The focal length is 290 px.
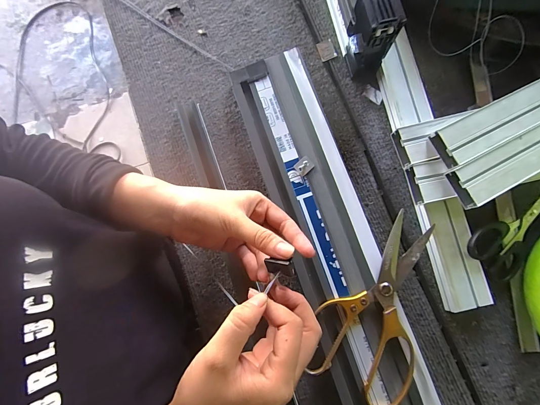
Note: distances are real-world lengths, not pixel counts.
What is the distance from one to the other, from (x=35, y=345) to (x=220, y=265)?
0.616ft

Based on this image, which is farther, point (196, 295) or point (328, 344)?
point (196, 295)

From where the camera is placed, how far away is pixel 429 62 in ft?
1.25

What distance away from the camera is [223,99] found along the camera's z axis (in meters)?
0.37

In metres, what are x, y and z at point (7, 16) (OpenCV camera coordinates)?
(-1.395, -0.987, 1.531)

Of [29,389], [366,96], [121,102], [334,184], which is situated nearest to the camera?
[29,389]

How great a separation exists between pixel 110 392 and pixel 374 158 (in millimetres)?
343

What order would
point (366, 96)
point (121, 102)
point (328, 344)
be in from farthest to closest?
point (121, 102) > point (366, 96) > point (328, 344)

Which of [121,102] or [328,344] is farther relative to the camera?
[121,102]

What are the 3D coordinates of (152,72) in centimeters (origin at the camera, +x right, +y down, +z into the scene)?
(-15.5, -17.2, 38.0)

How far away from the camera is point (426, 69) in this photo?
38.0 centimetres

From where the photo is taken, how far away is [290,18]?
1.293ft

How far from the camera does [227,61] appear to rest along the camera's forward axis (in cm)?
38.5

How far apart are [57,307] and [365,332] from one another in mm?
270

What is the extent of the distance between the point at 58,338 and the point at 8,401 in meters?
0.03

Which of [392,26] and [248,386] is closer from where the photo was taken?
[248,386]

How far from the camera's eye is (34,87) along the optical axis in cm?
147.9

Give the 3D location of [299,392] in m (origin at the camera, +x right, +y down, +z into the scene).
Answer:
(0.032, 0.207, 0.314)

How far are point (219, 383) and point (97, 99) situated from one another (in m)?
1.68

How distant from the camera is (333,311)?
1.007ft

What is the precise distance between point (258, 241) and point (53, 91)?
5.677ft

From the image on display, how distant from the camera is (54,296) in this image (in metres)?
0.18

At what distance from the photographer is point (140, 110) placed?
0.37m
